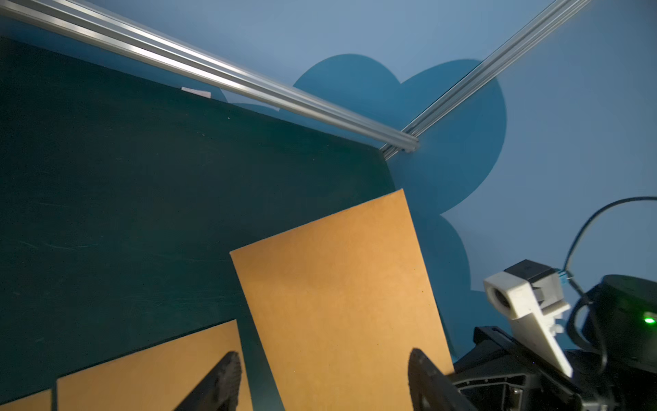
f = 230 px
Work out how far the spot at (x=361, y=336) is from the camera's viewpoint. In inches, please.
Approx. 7.9 inches.
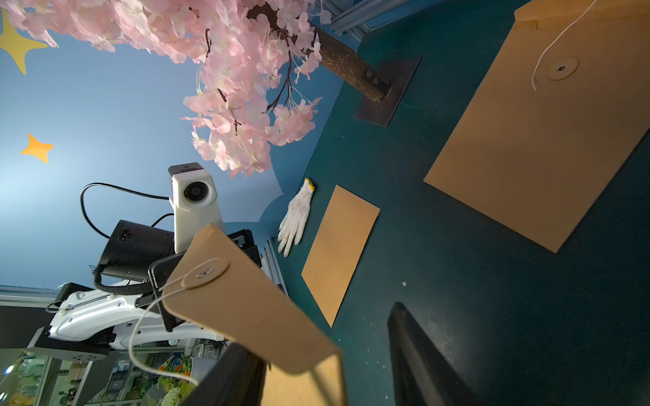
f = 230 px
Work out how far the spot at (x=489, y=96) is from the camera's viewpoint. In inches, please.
Approx. 12.6 inches.
